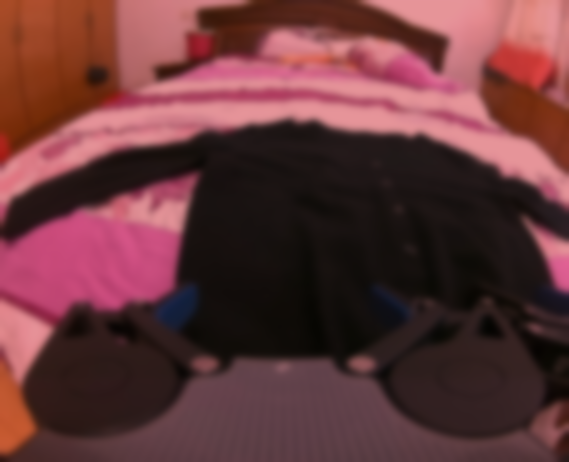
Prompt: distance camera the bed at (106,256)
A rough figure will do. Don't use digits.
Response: two hundred seven millimetres

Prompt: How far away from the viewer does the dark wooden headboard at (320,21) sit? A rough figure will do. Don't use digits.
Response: one thousand six hundred eighty-seven millimetres

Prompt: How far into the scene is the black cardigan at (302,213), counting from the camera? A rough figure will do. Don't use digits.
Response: two hundred fifty-six millimetres

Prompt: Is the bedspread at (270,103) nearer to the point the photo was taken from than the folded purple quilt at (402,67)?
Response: yes

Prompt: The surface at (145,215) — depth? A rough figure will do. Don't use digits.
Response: two hundred forty-seven millimetres

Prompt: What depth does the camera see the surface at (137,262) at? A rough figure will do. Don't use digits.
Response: two hundred six millimetres

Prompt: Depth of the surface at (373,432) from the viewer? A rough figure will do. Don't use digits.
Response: thirty-seven millimetres

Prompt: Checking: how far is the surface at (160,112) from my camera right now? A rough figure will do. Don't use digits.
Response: five hundred eight millimetres

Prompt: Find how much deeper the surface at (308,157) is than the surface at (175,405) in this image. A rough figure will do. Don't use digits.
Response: three hundred eight millimetres

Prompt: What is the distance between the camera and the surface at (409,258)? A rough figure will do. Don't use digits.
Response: two hundred eighteen millimetres

